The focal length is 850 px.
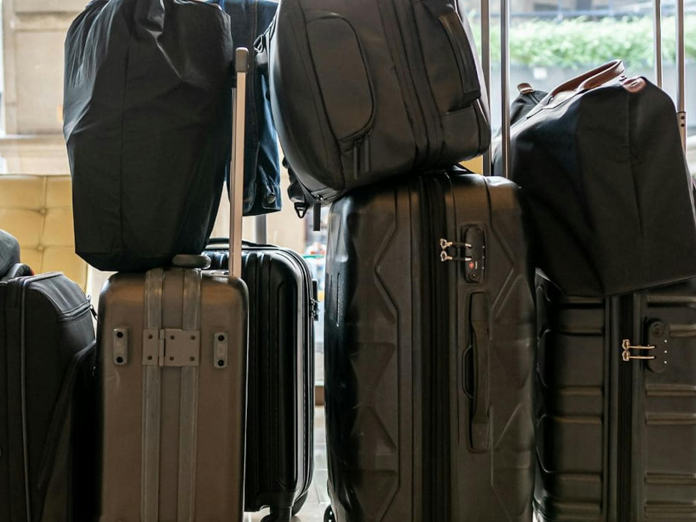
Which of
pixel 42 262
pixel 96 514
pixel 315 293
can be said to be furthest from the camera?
pixel 42 262

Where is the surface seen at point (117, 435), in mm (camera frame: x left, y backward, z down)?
(403, -1435, 306)

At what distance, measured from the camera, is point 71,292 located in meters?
1.59

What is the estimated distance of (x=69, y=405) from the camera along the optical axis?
4.66ft

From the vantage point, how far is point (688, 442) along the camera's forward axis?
1648 mm

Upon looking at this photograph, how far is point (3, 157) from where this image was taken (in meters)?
3.36

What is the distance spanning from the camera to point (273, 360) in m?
1.86

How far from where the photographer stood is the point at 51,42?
3.32 metres

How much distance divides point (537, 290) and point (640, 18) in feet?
8.07

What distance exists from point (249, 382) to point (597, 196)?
0.81 meters

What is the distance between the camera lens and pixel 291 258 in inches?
78.6

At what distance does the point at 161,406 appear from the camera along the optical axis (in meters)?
1.44

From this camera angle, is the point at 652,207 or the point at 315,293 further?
the point at 315,293

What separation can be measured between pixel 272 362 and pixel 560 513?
653 millimetres

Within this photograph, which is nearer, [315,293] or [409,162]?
[409,162]

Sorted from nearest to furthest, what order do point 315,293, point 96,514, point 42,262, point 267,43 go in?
point 96,514 → point 267,43 → point 315,293 → point 42,262

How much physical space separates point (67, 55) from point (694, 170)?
3.02 metres

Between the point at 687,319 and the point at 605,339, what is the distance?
0.50 feet

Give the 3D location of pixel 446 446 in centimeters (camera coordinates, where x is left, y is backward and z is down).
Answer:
(-17, -153, 33)

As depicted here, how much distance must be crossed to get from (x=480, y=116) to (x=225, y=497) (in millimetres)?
814

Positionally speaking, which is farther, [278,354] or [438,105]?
[278,354]

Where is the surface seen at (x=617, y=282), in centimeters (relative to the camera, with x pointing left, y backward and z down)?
(-47, -158, 4)

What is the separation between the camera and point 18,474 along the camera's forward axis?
138 centimetres
